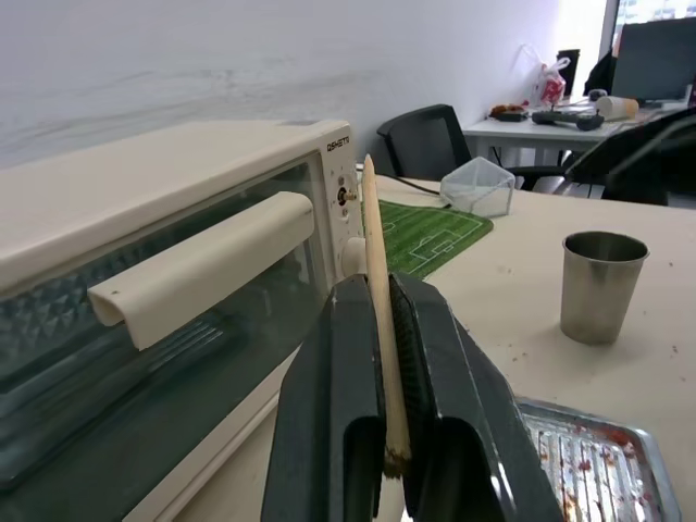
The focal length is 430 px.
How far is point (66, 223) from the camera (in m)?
0.174
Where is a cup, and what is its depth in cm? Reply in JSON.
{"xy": [604, 285], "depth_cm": 33.3}
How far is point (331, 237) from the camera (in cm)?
33.9
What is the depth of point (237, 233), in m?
0.210
